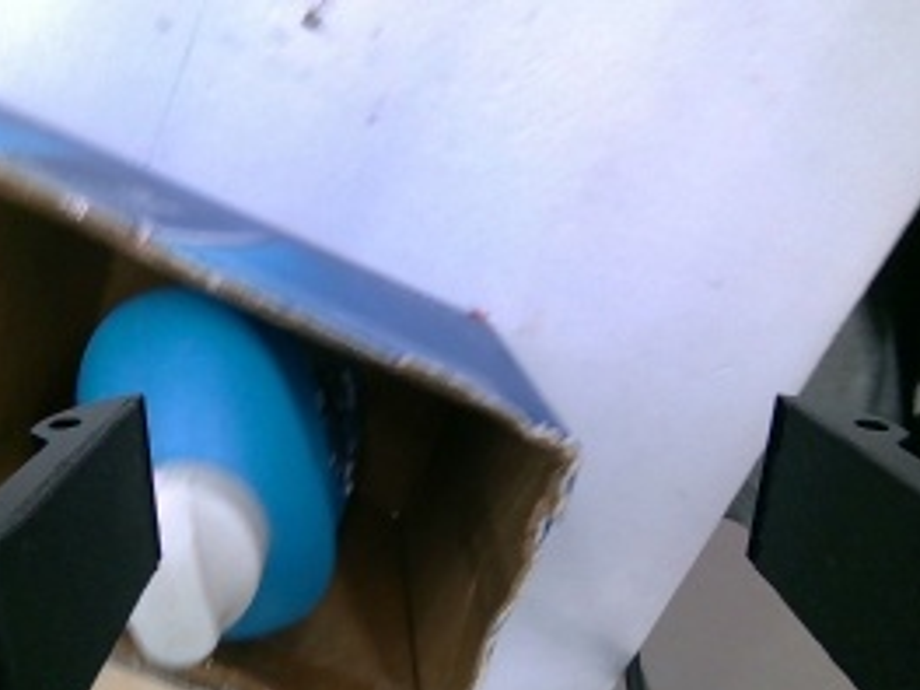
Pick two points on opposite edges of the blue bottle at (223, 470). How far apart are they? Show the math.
Actual size: about 8.2 cm
Endpoints: (186, 293), (259, 636)
Size in pixels = sqrt((259 - 186)^2 + (636 - 293)^2) = 351 px
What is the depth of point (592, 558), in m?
0.365
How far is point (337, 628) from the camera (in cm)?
23.7
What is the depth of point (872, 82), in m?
0.305
